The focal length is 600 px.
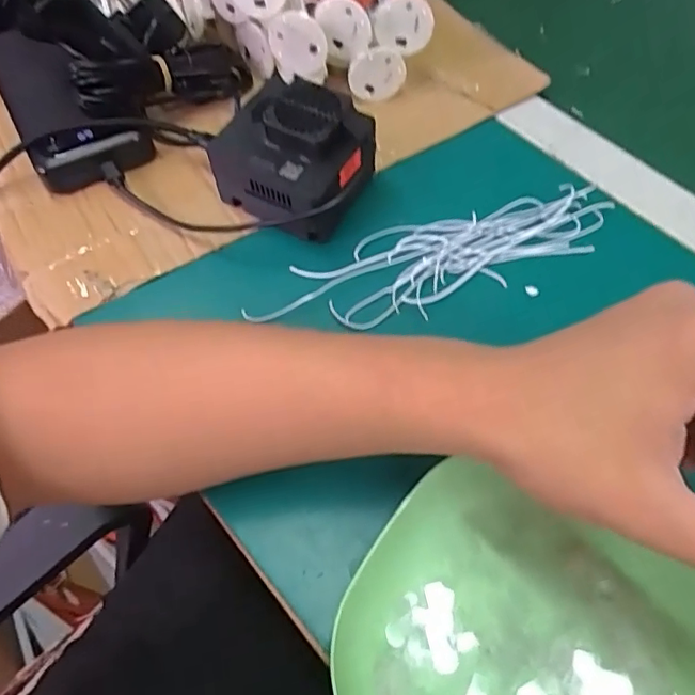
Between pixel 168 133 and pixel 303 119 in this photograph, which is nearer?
pixel 303 119

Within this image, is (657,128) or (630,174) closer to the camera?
(630,174)

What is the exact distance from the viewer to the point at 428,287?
1.134ft

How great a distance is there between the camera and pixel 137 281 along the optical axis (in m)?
0.353

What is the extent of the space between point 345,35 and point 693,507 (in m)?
0.343

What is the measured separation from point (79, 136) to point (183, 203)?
7.8cm

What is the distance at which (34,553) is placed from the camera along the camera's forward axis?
43.3 centimetres

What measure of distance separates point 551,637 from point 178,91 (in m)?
0.385

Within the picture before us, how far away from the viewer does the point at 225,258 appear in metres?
0.363

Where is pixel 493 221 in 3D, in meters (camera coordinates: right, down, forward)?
(0.090, -0.078, 0.363)

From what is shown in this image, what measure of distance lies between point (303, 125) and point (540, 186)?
0.534 ft

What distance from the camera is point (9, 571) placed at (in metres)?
0.426

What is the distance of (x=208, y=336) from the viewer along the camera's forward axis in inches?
10.04

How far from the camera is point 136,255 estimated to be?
0.360m

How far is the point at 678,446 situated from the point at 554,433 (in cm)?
3.7

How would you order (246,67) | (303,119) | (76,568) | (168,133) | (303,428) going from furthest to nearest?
(76,568)
(246,67)
(168,133)
(303,119)
(303,428)

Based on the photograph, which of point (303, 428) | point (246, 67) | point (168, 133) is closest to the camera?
point (303, 428)

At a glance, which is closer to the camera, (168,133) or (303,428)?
(303,428)

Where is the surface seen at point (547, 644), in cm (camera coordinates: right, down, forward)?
(8.4, 12.4, 25.5)

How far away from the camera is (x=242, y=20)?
0.411 metres

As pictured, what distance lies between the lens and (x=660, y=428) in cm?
18.1

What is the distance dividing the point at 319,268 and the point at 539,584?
0.202 metres

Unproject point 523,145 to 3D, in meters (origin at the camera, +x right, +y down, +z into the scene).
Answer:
(0.121, -0.139, 0.405)
